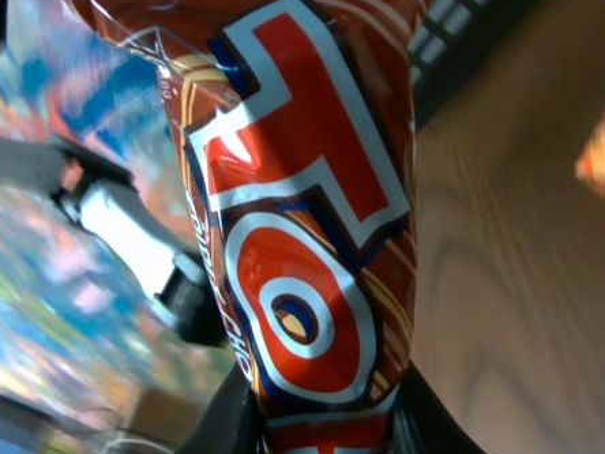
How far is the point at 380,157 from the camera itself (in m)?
0.07

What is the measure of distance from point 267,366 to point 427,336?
286mm

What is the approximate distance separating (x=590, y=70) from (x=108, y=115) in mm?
929

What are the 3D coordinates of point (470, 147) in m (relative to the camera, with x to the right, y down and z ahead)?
(0.155, -0.073, 0.402)

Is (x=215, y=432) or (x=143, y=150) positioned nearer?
(x=215, y=432)

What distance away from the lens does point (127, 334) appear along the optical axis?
1.43 meters

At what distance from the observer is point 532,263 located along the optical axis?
0.898 feet

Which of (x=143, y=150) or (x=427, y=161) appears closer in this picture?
(x=427, y=161)

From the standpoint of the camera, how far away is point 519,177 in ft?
1.06

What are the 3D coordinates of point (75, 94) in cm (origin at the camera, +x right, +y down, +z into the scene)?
(-48.5, -28.3, 95.0)

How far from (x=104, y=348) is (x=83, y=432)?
31.7 centimetres

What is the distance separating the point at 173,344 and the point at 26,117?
79.3 centimetres

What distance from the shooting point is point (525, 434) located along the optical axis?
22.5 centimetres

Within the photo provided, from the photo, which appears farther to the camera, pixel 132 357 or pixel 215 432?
pixel 132 357

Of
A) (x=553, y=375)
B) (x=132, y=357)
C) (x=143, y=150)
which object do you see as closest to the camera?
(x=553, y=375)

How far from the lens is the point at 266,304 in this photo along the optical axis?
69 mm

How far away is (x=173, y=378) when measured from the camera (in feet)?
5.07

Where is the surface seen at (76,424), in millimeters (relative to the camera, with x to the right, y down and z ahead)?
(-766, 672, 1512)

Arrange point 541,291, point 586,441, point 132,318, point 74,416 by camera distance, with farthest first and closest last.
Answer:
point 74,416
point 132,318
point 541,291
point 586,441

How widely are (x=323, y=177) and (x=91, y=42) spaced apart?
989 millimetres

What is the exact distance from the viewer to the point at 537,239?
279 mm

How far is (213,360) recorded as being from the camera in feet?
4.85
